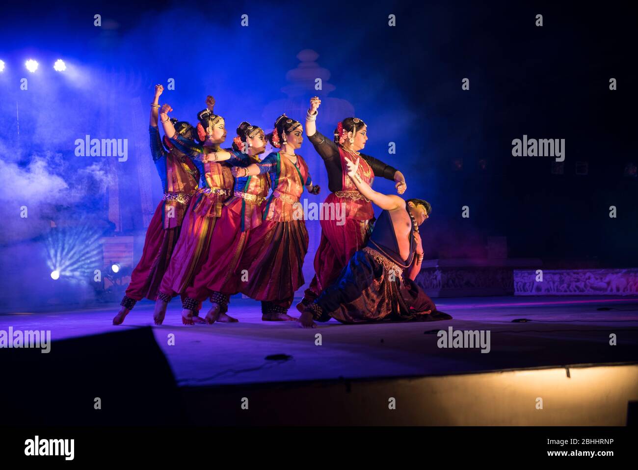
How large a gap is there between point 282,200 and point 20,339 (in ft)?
7.68

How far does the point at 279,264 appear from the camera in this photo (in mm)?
5023

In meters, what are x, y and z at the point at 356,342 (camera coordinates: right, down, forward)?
(0.20, 0.58, 3.14)

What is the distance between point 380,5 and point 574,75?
12.1 ft

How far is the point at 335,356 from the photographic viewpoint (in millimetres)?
2570

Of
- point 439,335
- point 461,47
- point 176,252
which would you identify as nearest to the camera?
point 439,335

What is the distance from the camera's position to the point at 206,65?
10180 mm

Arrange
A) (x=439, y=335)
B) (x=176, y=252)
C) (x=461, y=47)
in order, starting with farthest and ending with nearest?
(x=461, y=47), (x=176, y=252), (x=439, y=335)

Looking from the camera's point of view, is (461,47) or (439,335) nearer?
(439,335)

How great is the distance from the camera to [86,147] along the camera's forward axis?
10422 millimetres

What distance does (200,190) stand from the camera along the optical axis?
5.13 meters

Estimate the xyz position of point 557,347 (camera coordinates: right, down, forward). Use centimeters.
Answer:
(109, 51, 265)

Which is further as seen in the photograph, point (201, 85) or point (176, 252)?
point (201, 85)

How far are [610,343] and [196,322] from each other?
3.28 metres

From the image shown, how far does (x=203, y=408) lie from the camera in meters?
1.87

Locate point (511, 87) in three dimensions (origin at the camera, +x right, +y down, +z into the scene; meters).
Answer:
(3.44, -2.65, 10.41)

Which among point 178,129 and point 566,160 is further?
point 566,160

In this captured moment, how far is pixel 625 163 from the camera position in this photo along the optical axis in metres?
10.5

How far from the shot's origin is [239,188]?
5.22 m

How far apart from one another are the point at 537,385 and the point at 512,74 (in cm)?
920

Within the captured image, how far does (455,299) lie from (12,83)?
807cm

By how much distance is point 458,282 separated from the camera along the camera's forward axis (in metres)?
9.94

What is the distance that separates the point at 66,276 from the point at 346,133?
793 cm
